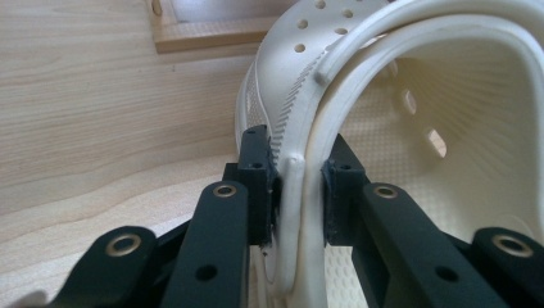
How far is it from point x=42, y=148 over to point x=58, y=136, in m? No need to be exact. 0.01 metres
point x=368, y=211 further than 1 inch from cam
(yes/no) Yes
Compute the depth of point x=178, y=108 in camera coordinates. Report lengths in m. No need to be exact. 0.18 metres
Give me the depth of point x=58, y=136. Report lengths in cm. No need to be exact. 16 centimetres
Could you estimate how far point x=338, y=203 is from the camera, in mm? 80 millimetres
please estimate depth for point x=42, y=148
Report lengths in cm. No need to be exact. 15 centimetres
